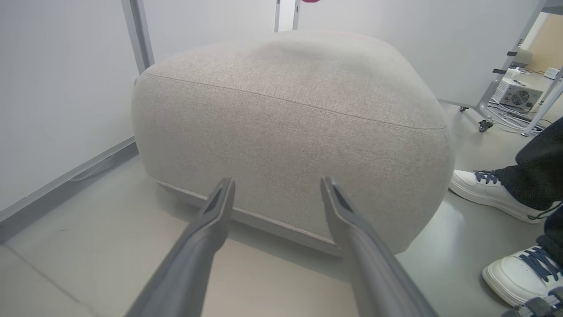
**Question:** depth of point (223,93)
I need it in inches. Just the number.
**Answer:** 12.2

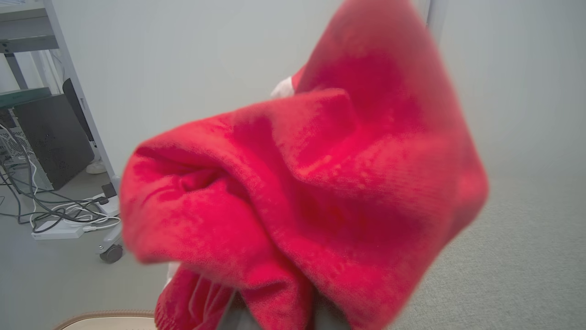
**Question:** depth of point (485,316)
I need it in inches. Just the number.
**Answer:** 8.1

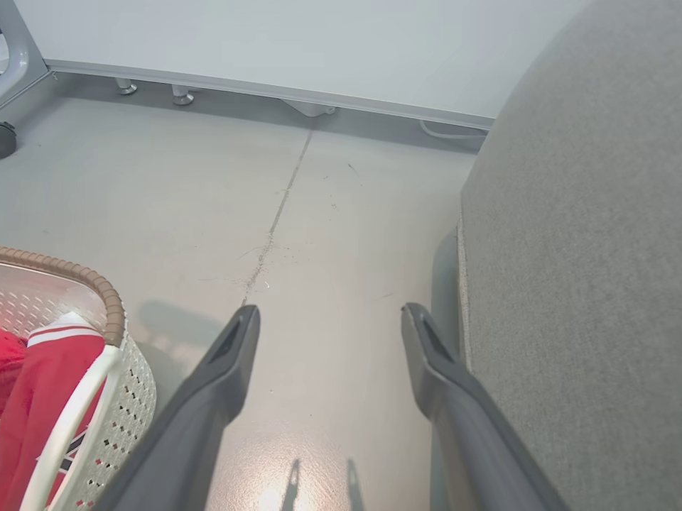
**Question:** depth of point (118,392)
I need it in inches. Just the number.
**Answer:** 8.5

